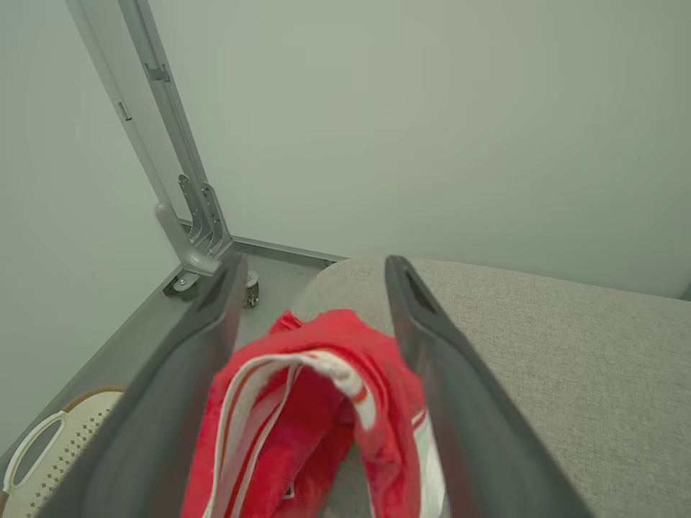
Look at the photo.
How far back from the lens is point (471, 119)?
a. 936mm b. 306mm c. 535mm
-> c
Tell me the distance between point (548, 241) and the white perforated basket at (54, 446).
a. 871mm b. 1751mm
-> a
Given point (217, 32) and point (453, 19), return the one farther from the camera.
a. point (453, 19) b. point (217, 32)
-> b
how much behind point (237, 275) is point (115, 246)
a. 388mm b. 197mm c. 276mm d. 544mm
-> d
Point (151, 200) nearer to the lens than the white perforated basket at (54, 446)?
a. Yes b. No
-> b
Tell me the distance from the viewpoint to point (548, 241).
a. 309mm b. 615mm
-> b
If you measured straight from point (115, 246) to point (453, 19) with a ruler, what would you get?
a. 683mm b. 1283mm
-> a
